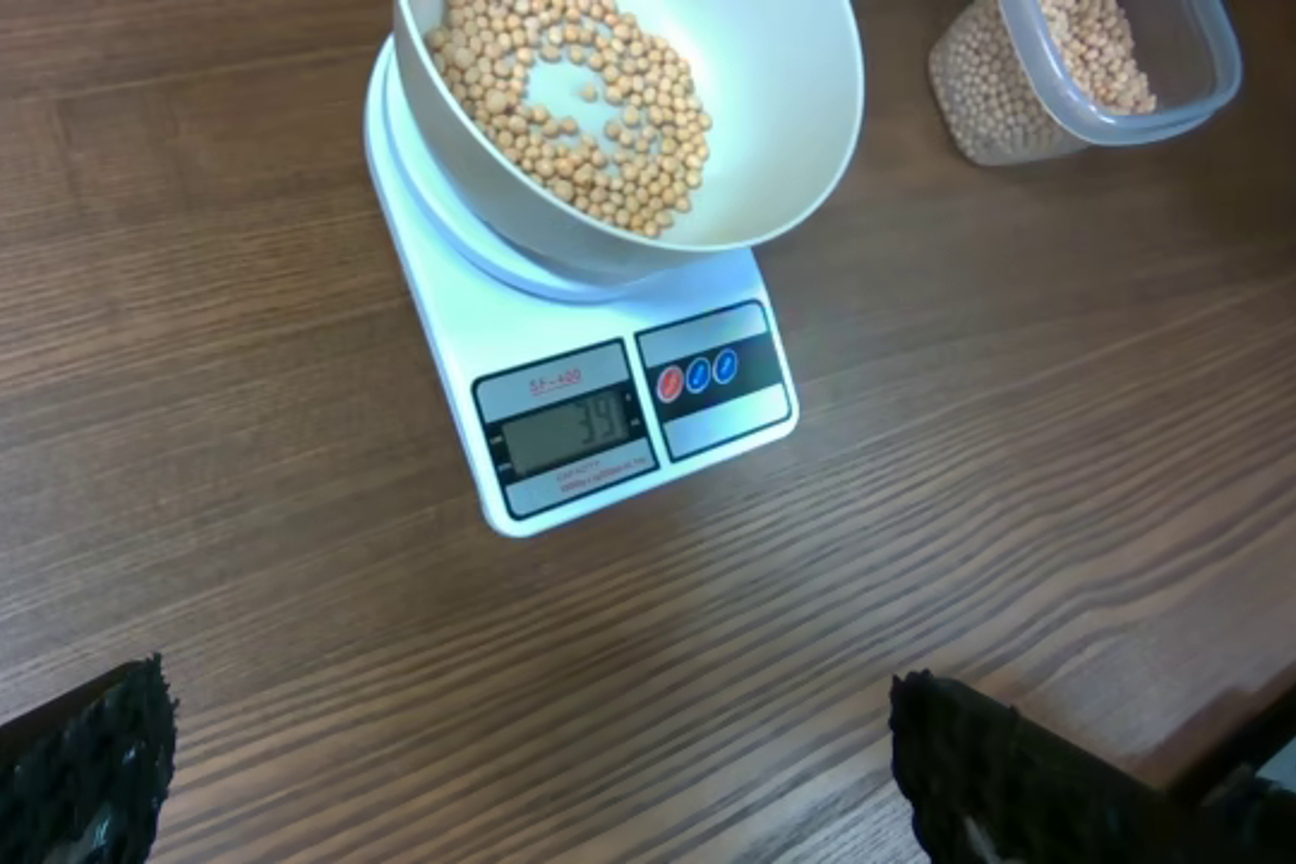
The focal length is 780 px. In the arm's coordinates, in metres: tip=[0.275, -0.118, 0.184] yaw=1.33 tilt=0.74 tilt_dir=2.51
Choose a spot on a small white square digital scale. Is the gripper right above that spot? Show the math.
Small white square digital scale: pixel (615, 392)
Going straight down, the gripper lands at: (368, 639)
Offset right in the picture ~ 0.088 m
Offset up in the picture ~ 0.095 m
Picture right, in the arm's axes = (cos(yaw), sin(yaw)) = (cos(1.33), sin(1.33)) = (0.238, 0.971)
Picture up, in the arm's axes = (-sin(yaw), cos(yaw)) = (-0.971, 0.238)
Move = offset right * picture right + offset up * picture up = 0.088 * (0.238, 0.971) + 0.095 * (-0.971, 0.238) = (-0.071, 0.108) m
New position = tip + move = (0.275, -0.118) + (-0.071, 0.108) = (0.204, -0.010) m
Distance to move = sqrt((-0.071)**2 + 0.108**2) = 0.129 m
Lined up (within 0.02 m)? 0.129 >= 0.02, so no
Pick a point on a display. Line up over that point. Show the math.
Display: pixel (574, 428)
Going straight down, the gripper lands at: (368, 639)
Offset right in the picture ~ 0.071 m
Offset up in the picture ~ 0.079 m
Picture right, in the arm's axes = (cos(yaw), sin(yaw)) = (cos(1.33), sin(1.33)) = (0.238, 0.971)
Picture up, in the arm's axes = (-sin(yaw), cos(yaw)) = (-0.971, 0.238)
Move = offset right * picture right + offset up * picture up = 0.071 * (0.238, 0.971) + 0.079 * (-0.971, 0.238) = (-0.060, 0.088) m
New position = tip + move = (0.275, -0.118) + (-0.060, 0.088) = (0.215, -0.030) m
Distance to move = sqrt((-0.060)**2 + 0.088**2) = 0.107 m
Lined up to begin with (within 0.02 m)? 0.107 >= 0.02, so no
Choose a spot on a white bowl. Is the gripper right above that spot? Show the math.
White bowl: pixel (771, 49)
Going straight down, the gripper lands at: (368, 639)
Offset right in the picture ~ 0.132 m
Offset up in the picture ~ 0.225 m
Picture right, in the arm's axes = (cos(yaw), sin(yaw)) = (cos(1.33), sin(1.33)) = (0.238, 0.971)
Picture up, in the arm's axes = (-sin(yaw), cos(yaw)) = (-0.971, 0.238)
Move = offset right * picture right + offset up * picture up = 0.132 * (0.238, 0.971) + 0.225 * (-0.971, 0.238) = (-0.187, 0.182) m
New position = tip + move = (0.275, -0.118) + (-0.187, 0.182) = (0.088, 0.064) m
Distance to move = sqrt((-0.187)**2 + 0.182**2) = 0.261 m
Lined up (within 0.02 m)? 0.261 >= 0.02, so no
